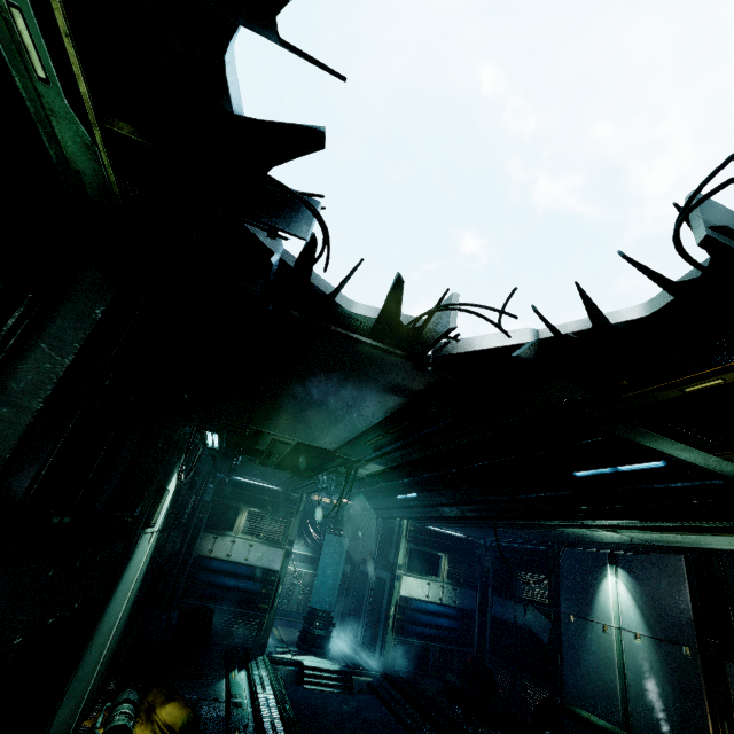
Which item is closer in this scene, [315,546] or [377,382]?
[377,382]

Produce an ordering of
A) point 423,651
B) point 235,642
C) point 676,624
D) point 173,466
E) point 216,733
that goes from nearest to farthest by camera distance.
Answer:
point 173,466, point 216,733, point 676,624, point 235,642, point 423,651

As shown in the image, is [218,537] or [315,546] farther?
[315,546]

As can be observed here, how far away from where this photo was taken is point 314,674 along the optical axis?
32.8 feet

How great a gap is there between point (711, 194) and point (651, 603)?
10378 mm

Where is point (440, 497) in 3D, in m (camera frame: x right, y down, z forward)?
(2.03, 3.57, 10.05)

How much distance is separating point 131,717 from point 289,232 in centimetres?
734

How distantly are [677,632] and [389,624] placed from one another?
7511 millimetres

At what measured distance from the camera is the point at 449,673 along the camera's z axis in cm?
1082

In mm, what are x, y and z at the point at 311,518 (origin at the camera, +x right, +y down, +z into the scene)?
(-2328, 6360, 15359)

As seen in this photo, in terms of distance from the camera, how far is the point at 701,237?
54.6 inches

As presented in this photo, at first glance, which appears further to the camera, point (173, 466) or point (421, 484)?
point (421, 484)

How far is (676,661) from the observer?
745 cm

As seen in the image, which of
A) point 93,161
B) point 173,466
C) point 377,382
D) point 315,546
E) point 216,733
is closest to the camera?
point 93,161

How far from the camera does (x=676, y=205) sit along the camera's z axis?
1.55 metres

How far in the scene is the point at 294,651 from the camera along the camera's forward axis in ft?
37.0

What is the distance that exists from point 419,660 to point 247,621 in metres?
5.65

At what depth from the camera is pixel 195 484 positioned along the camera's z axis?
10.2 metres

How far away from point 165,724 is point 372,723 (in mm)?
6032

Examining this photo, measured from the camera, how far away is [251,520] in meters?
11.4

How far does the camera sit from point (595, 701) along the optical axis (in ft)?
28.1

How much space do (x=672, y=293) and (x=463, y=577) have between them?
45.6 feet

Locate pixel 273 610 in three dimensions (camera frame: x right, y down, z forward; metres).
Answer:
(-2.74, 7.13, 10.74)
